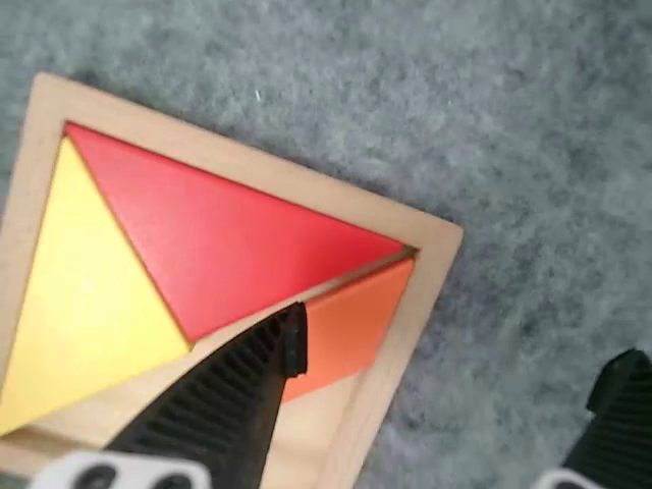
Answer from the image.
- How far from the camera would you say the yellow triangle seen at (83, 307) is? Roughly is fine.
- 14 cm.
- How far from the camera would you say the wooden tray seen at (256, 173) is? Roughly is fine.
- 13 cm.
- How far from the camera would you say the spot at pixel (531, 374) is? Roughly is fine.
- 15 cm.
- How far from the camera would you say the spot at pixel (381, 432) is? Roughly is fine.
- 16 cm.
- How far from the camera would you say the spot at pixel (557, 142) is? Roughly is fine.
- 14 cm.
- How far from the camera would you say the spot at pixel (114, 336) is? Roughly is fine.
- 14 cm.
